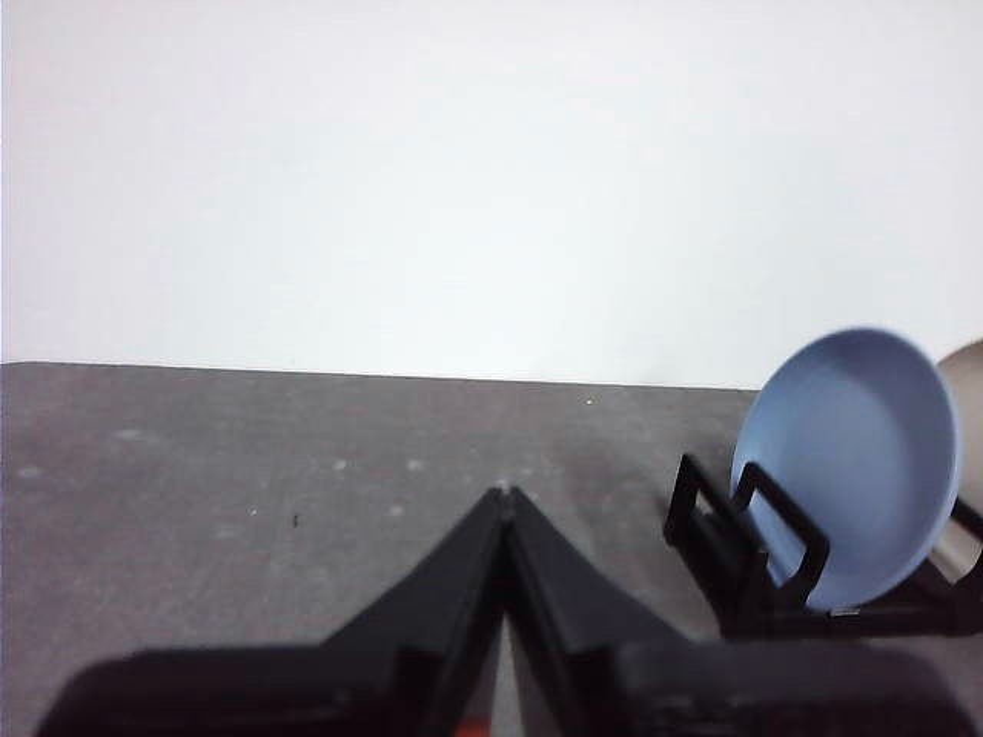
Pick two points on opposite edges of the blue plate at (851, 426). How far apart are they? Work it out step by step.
Actual span: about 17.7 cm
Edges: (787, 361), (922, 561)
Apparent span = sqrt((922 - 787)^2 + (561 - 361)^2) = 241 px
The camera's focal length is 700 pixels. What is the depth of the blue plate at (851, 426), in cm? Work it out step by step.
Distance = focal length * actual span / apparent span = 700 * 17.7 / 241 = 51.4 cm
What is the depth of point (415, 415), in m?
0.72
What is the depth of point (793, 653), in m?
0.06
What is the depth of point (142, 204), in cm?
69.1
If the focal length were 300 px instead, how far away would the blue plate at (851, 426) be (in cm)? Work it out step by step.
Distance = focal length * actual span / apparent span = 300 * 17.7 / 241 = 22.0 cm
